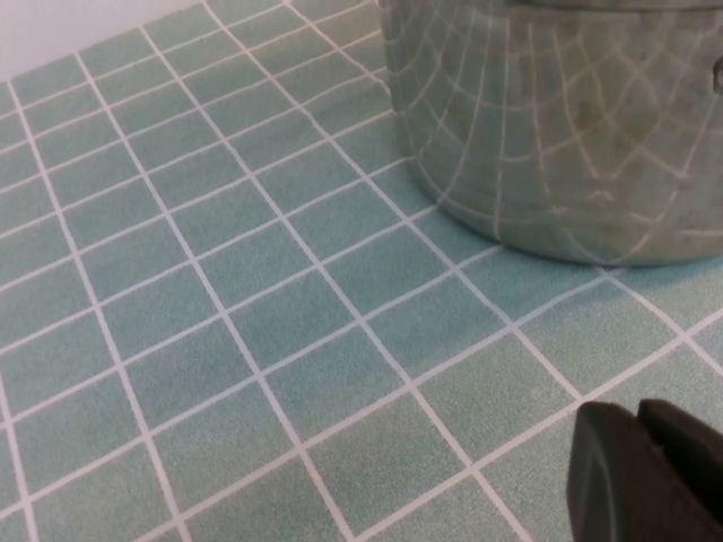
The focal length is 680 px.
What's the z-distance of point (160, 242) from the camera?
Roughly 36.0 cm.

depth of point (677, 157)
Estimated at 25.0 cm.

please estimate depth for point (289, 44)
Point (289, 44) sits about 48.1 cm away.

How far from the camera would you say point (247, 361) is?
It's 29.9 cm away.

